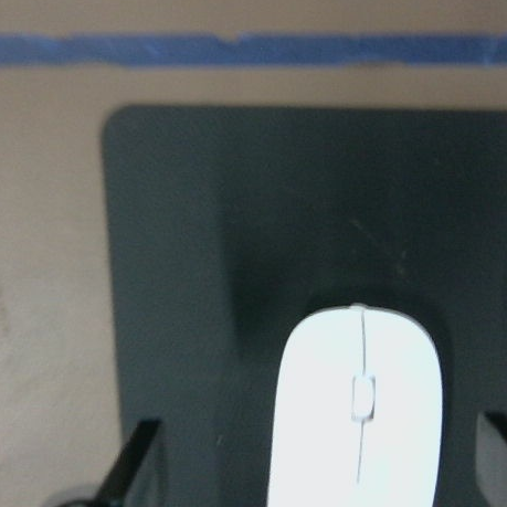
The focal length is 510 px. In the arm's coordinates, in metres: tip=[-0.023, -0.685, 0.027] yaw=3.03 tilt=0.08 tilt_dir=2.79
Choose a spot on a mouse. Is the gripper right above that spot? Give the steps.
Mouse: at (358, 419)
Going straight down, the gripper lands at: (316, 419)
Gap right in the picture: about 0.014 m
Gap up in the picture: about 0.000 m
Picture right, in the arm's axes = (cos(yaw), sin(yaw)) = (cos(3.03), sin(3.03)) = (-0.994, 0.111)
Picture up, in the arm's axes = (-sin(yaw), cos(yaw)) = (-0.111, -0.994)
Move = gap right * picture right + gap up * picture up = 0.014 * (-0.994, 0.111) + 0.000 * (-0.111, -0.994) = (-0.014, 0.002) m
New position = tip + move = (-0.023, -0.685) + (-0.014, 0.002) = (-0.037, -0.683) m
Distance to move = sqrt((-0.014)^2 + 0.002^2) = 0.014 m
Lined up (within 0.02 m)? 0.014 < 0.02, so yes
